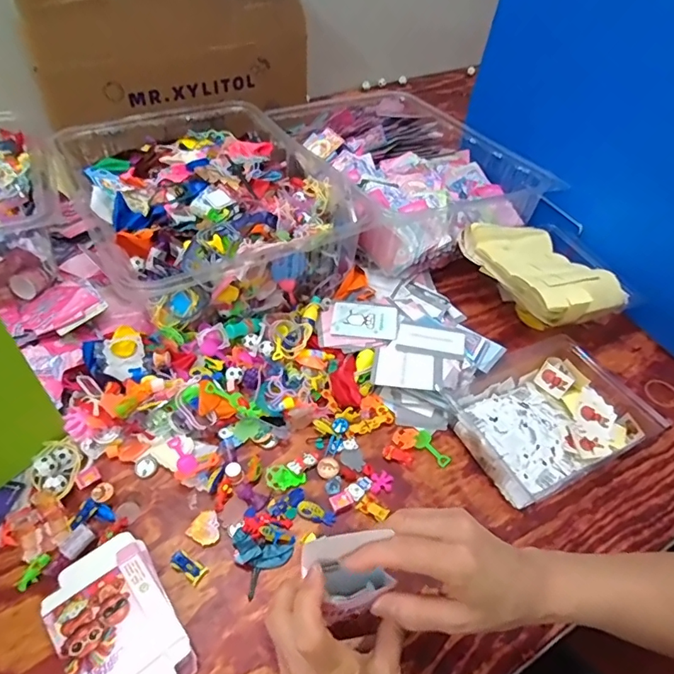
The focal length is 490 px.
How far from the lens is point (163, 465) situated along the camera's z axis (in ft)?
1.765

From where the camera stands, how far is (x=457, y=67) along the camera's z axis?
1.477m

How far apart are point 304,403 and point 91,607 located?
11.30 inches

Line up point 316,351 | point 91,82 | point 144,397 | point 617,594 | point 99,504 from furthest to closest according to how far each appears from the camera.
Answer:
1. point 91,82
2. point 316,351
3. point 144,397
4. point 99,504
5. point 617,594

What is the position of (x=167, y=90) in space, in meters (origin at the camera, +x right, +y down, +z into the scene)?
(-0.307, -0.447, 0.886)

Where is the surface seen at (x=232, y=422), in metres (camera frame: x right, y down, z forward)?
(-0.123, 0.101, 0.575)

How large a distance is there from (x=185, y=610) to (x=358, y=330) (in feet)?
1.241

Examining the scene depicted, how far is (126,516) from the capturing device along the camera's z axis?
1.639ft

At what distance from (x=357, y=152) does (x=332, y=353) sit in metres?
0.423

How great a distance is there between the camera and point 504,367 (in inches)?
25.18

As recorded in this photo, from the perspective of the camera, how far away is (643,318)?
71.8cm

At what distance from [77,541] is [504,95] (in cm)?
106.9

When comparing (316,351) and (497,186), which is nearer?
(316,351)

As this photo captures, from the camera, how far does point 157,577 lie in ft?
1.508

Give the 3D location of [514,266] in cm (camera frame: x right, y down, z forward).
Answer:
(24.5, -9.7, 67.3)

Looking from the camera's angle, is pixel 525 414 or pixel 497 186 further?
pixel 497 186

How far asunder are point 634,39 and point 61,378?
95.9 centimetres

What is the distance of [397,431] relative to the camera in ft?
1.914

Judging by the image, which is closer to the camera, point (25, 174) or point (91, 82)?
point (25, 174)

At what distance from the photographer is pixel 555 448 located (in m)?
0.559

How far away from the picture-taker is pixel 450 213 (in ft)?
2.516

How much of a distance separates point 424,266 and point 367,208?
0.486 feet

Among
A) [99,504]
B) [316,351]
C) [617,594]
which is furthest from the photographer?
[316,351]
